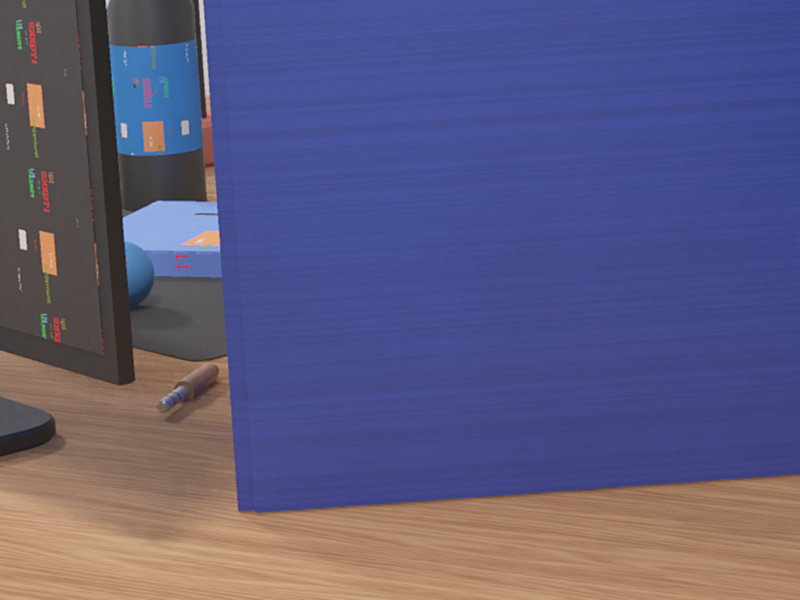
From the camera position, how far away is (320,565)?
3.483ft

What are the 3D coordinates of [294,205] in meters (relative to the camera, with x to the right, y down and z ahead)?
(-0.044, -0.040, 1.102)

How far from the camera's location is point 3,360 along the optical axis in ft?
4.67

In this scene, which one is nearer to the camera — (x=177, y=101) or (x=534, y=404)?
(x=534, y=404)

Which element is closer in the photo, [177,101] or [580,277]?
[580,277]

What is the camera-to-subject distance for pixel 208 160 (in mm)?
1971

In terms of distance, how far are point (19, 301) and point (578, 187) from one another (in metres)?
0.24

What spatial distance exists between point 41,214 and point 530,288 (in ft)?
0.69

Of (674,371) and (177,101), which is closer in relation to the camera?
(674,371)

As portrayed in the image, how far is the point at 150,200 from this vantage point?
180.4 cm

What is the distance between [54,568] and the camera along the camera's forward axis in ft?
3.53

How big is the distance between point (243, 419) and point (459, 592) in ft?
0.49

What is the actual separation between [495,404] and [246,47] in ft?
0.61

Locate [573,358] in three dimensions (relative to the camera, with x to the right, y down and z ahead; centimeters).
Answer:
(7.4, 2.5, 112.6)

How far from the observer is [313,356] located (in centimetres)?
111.7

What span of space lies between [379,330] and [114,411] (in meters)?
0.24

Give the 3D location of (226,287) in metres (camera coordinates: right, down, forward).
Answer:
(-0.074, -0.005, 1.111)

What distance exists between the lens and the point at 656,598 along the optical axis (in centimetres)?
100.3

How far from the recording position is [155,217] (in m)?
1.71

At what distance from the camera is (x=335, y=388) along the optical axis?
1121 millimetres

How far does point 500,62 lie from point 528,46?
13 millimetres
